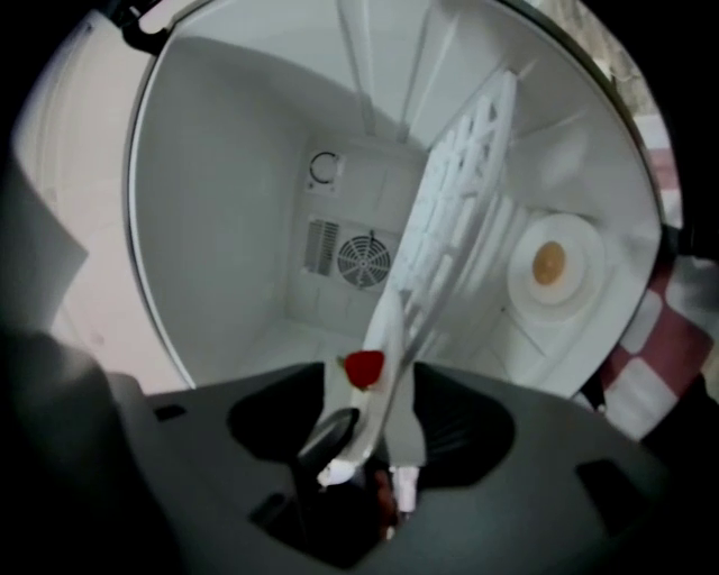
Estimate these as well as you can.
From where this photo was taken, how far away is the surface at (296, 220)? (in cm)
Approximately 24.3 centimetres
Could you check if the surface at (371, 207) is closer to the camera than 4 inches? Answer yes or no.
No
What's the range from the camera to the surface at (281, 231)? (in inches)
Approximately 9.0 inches
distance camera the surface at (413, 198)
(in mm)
Approximately 215 millimetres
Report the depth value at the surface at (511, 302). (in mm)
Approximately 216 millimetres
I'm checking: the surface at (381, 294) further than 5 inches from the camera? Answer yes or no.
Yes
